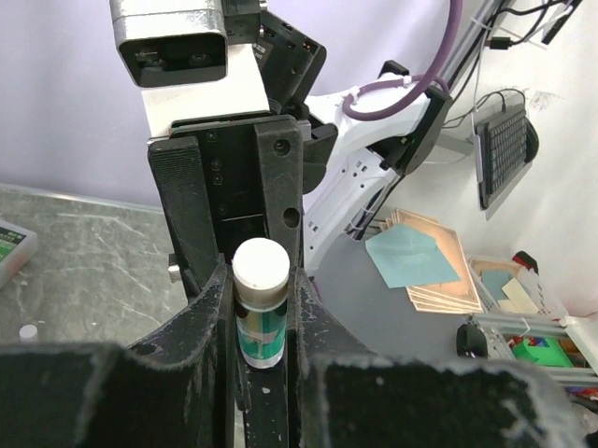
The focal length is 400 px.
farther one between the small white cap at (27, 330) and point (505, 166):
Point (505, 166)
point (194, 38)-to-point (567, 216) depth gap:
135.3 cm
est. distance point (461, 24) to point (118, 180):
69.1 cm
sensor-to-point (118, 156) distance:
74.3 cm
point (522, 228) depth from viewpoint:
149.4 cm
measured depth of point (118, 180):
77.8 cm
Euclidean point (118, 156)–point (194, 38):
66.3 cm
